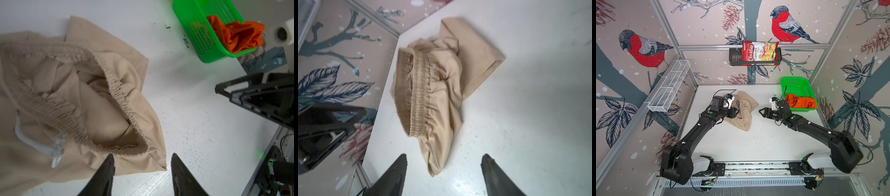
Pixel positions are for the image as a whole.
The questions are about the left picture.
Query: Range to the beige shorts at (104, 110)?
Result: 221mm
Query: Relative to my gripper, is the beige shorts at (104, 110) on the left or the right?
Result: left
